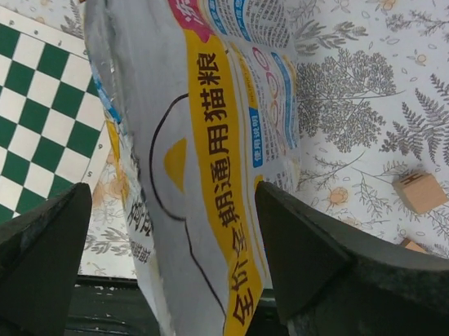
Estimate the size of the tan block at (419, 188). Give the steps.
True span ~ 3.6 cm
Edges: (412, 174), (429, 209)
Span in the image = sqrt((429 - 412)**2 + (209 - 174)**2) = 39 px
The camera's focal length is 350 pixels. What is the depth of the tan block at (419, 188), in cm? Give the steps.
Distance from the camera = focal length * true span / span in the image = 350 * 3.6 / 39 = 32.3 cm
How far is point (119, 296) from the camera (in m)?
0.443
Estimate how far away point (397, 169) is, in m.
0.364
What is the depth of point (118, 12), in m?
0.125
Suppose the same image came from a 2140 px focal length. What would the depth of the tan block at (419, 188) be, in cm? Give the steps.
Distance from the camera = focal length * true span / span in the image = 2140 * 3.6 / 39 = 197.5 cm
